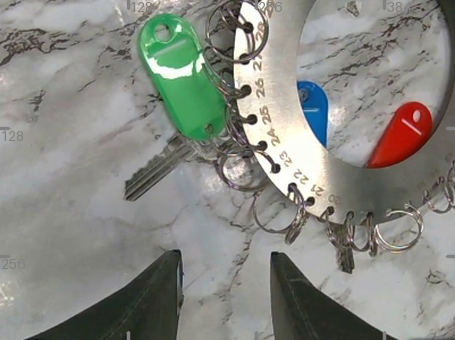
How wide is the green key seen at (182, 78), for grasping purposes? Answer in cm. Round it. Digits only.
2

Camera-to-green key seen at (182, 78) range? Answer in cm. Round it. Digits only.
17

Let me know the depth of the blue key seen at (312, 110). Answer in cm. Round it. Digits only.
19

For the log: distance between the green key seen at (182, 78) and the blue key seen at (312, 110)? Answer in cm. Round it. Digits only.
6

